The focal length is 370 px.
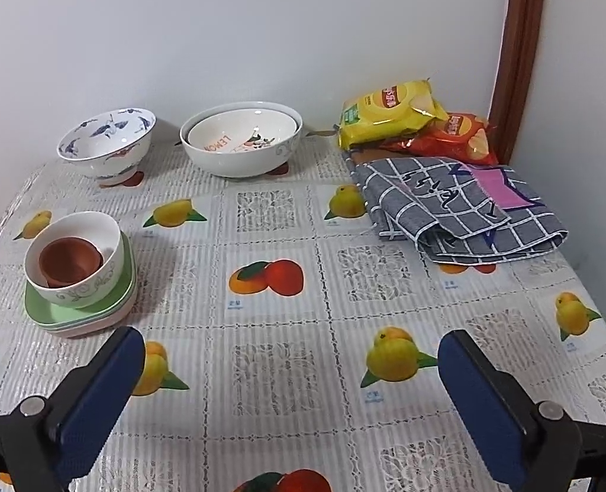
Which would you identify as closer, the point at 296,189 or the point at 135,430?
the point at 135,430

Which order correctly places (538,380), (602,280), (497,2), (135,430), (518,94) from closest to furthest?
(135,430) < (538,380) < (602,280) < (497,2) < (518,94)

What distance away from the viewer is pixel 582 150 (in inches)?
18.86

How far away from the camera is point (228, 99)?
61.1 cm

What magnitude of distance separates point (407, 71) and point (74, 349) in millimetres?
688

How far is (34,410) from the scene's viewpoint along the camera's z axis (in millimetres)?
62

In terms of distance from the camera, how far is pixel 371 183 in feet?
1.506

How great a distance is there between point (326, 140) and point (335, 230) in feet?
0.799

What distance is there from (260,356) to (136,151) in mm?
374

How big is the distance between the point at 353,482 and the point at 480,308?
0.233 metres

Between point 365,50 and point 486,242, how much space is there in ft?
1.304

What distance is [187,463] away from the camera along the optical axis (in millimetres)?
255

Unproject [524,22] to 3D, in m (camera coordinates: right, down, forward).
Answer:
(0.429, -0.419, 0.502)

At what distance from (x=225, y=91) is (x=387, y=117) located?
28.9 centimetres

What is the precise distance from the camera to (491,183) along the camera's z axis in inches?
18.63

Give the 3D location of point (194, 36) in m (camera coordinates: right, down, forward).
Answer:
(-0.183, -0.354, 0.526)

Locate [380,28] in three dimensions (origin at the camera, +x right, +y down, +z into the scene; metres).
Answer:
(0.141, -0.383, 0.554)

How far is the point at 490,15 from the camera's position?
535 millimetres

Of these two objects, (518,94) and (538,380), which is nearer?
(538,380)

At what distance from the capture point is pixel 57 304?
314mm

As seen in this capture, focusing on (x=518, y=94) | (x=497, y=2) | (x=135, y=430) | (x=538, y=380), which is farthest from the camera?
(x=518, y=94)

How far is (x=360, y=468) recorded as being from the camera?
0.839 feet
